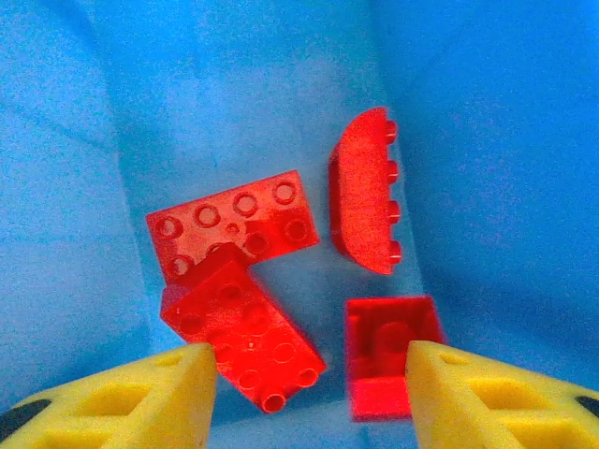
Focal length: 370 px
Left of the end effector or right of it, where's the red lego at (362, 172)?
right

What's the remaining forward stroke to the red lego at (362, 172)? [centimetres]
around 6.6 cm

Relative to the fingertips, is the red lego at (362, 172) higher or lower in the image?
higher

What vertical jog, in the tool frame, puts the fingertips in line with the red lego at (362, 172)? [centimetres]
2.9 cm up

